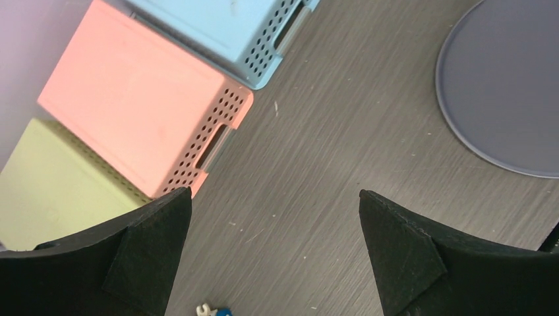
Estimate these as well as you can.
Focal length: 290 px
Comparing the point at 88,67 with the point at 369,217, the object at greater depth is the point at 88,67.
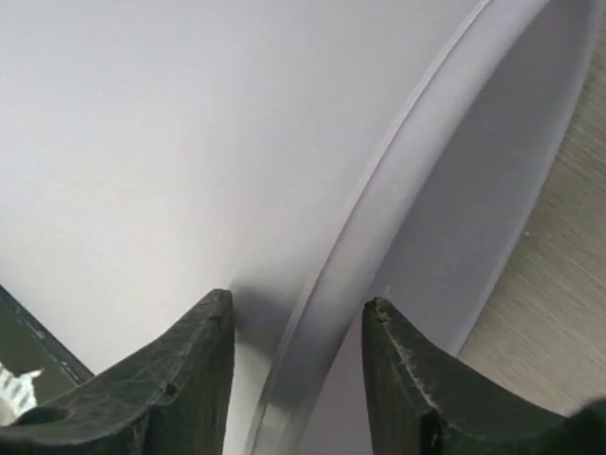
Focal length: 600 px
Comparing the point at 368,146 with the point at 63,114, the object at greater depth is the point at 63,114.
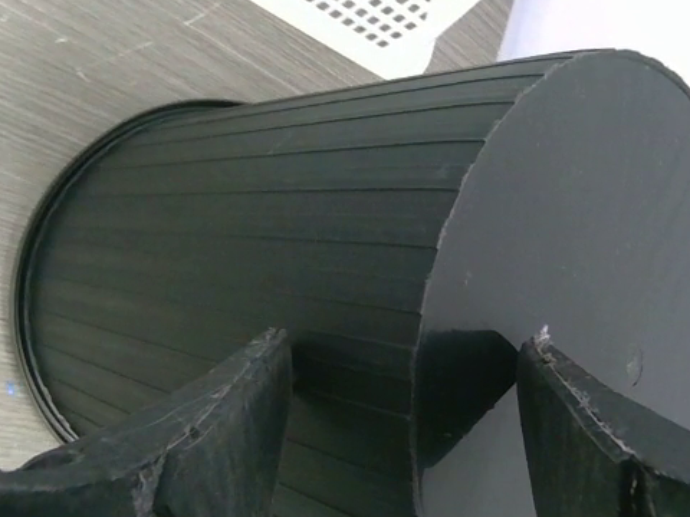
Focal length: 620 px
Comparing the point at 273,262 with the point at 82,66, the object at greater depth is the point at 82,66.
